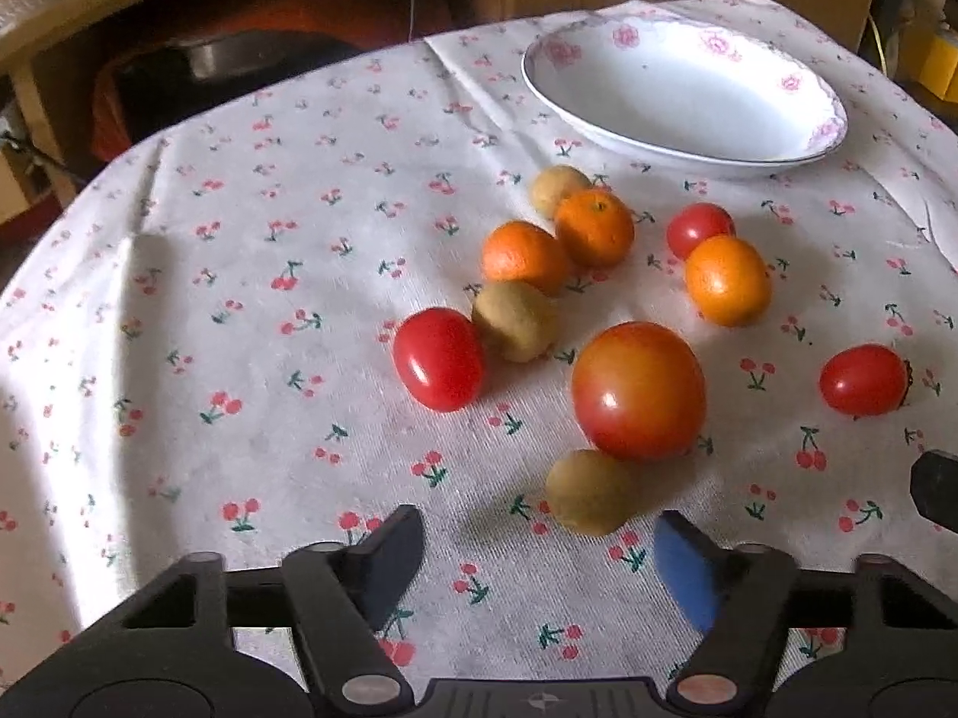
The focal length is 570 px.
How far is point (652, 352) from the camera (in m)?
0.159
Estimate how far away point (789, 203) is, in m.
0.257
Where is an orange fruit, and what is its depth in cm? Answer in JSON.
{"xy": [727, 278], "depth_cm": 19.5}
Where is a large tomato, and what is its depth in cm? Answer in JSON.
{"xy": [639, 389], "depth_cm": 15.6}
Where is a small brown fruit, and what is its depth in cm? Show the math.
Position in the image: (591, 491)
Opposite edges: (554, 516), (630, 466)
Apparent span = sqrt((630 - 554)^2 + (516 - 466)^2) = 91 px
Actual span: about 2.6 cm
Distance from the camera = focal length * actual span / apparent span = 570 * 2.6 / 91 = 16.3 cm
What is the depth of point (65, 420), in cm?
18.6
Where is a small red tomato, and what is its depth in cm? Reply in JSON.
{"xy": [700, 229], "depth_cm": 21.5}
